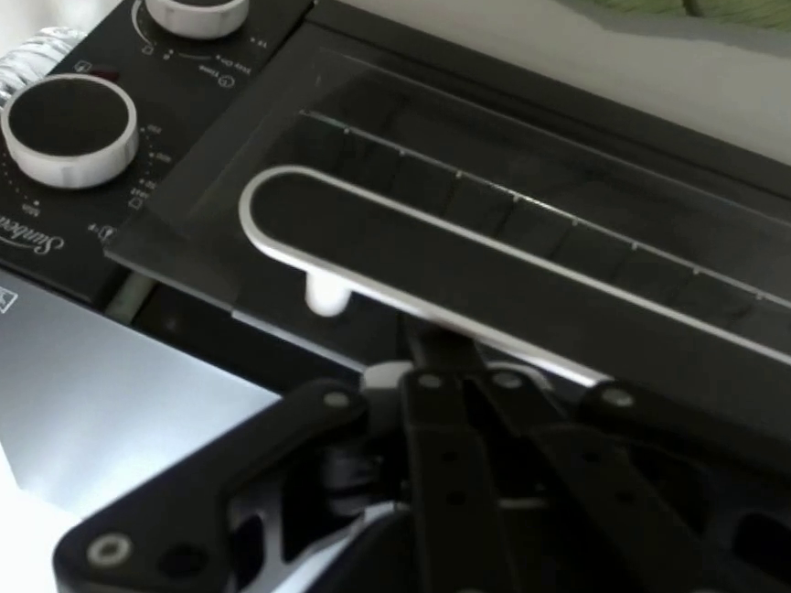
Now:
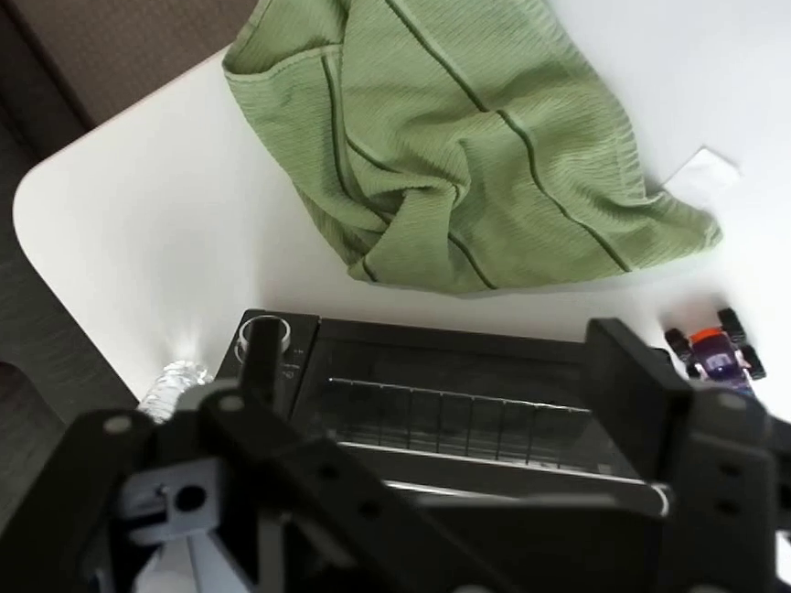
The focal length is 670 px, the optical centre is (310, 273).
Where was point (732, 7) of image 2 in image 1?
out of view
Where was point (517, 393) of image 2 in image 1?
[661, 234]
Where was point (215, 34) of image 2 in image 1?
out of view
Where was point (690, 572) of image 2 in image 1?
on the gripper
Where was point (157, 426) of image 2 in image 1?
on the gripper
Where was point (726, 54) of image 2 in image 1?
out of view
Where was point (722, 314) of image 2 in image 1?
out of view
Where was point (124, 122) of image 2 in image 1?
out of view
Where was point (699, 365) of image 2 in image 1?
out of view
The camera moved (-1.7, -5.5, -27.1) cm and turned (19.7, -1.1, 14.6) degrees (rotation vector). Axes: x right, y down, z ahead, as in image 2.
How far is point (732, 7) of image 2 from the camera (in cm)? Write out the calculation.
Match in image 1: out of view, so can't triangulate
Depth by eye ≈ 43.3 cm
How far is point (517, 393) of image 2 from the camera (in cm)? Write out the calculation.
Match in image 1: (661, 234)
Lens distortion: small
Without the rotation = (661, 234) rotated by (-19.7, 1.1, -14.6) degrees = (691, 374)
Parallax in x = 691 - 517 = 174 px
Pixels from centre = 691 - 310 = 381 px
Depth = (focal length · move right - pixels from centre · move ahead) / parallax = (670 · (-1.7) - 381 · (-27.1)) / 174 = (-1139 - (-10325.1)) / 174 = 9186.1 / 174 = 52.8 cm
